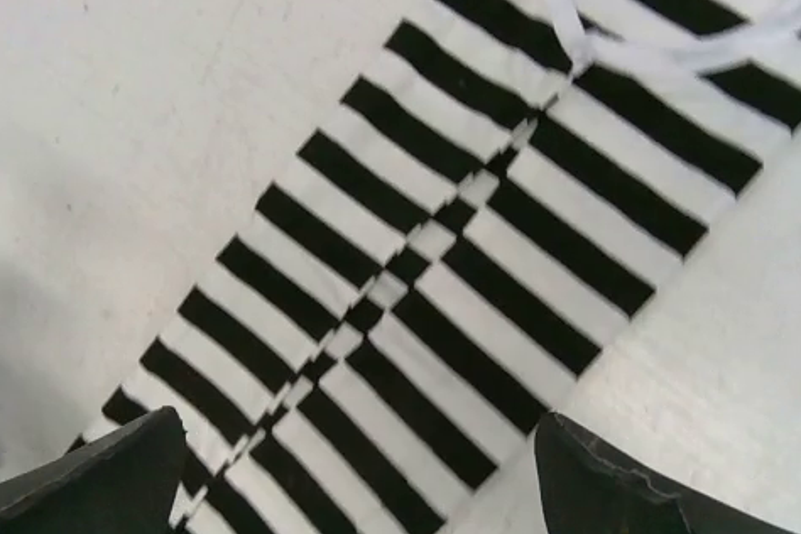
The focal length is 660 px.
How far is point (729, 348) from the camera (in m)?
0.320
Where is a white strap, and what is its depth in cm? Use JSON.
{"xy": [720, 49], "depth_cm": 33.2}
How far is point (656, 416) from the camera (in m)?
0.326
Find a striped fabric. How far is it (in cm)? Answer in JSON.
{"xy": [492, 201], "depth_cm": 35.5}
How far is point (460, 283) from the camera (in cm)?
35.5
